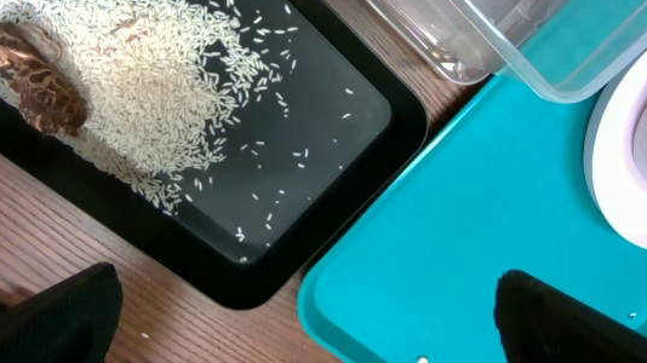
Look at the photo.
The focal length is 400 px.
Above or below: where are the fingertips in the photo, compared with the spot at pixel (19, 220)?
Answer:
below
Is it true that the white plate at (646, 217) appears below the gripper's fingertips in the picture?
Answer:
no
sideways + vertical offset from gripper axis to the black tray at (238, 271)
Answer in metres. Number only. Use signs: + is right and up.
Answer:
[-0.05, -0.14]
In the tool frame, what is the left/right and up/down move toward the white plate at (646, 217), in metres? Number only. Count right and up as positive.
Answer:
[0.28, -0.12]
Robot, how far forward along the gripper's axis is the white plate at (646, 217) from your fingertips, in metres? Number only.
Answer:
0.19
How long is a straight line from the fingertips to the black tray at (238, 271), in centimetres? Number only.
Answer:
21
